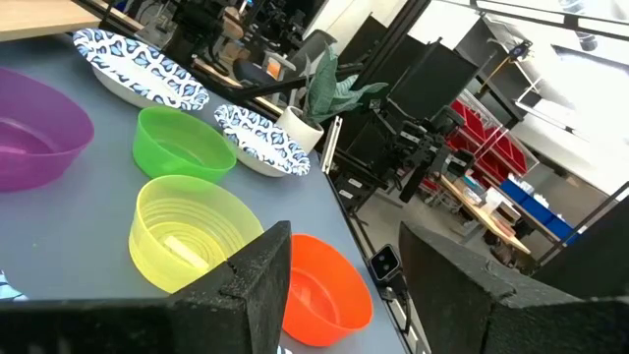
I need to know whether the purple bowl at (46,128) is less than 8 in from the hand's fingertips.
No.
Before grasping the green bowl at (180,147), does the gripper need to go left?
Yes.
Along the approach direction, how far must the gripper still advance to reach the green bowl at (180,147)?
12.1 in.
